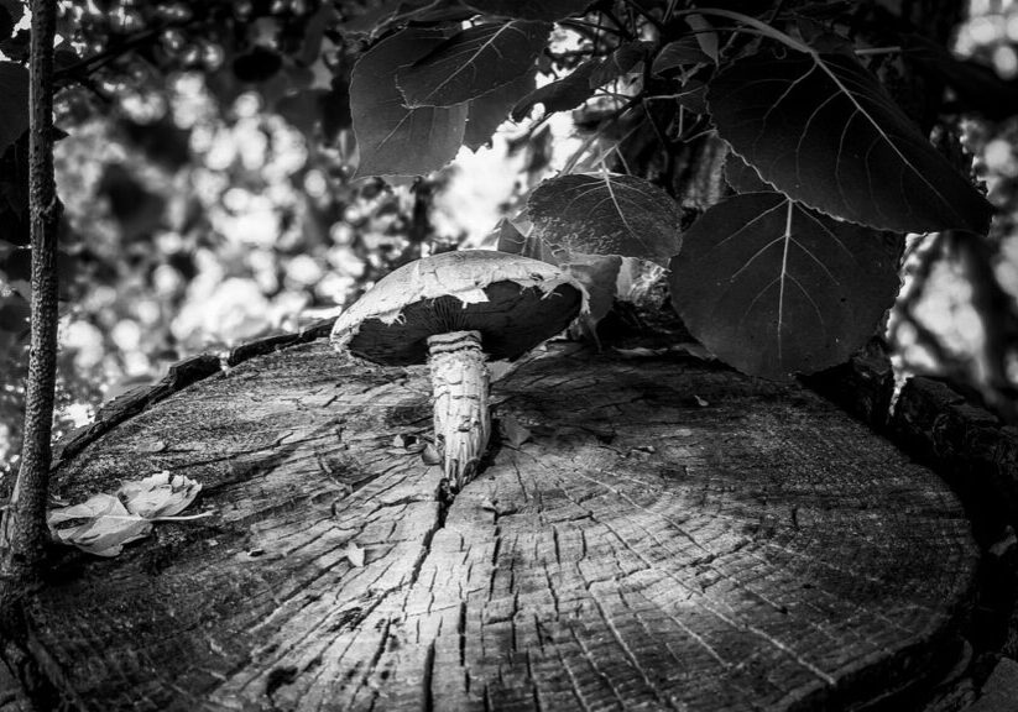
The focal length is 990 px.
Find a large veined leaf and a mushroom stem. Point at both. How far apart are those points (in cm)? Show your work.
Large veined leaf: pixel (839, 144), depth: about 35.0 cm
Mushroom stem: pixel (459, 402), depth: about 36.2 cm
Offset in the image plane: about 16.4 cm
Depth offset = 36.2 - 35.0 = 1.2 cm
Total distance = sqrt(offset in the image plane^2 + depth offset^2) = sqrt(16.4^2 + 1.2^2) = 16.4 cm
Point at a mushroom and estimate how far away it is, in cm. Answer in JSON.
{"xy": [460, 331], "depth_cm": 38.0}
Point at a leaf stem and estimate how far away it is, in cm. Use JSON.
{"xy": [753, 25], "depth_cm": 38.4}
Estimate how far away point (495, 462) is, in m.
0.360
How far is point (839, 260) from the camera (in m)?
0.394
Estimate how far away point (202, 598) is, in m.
0.294
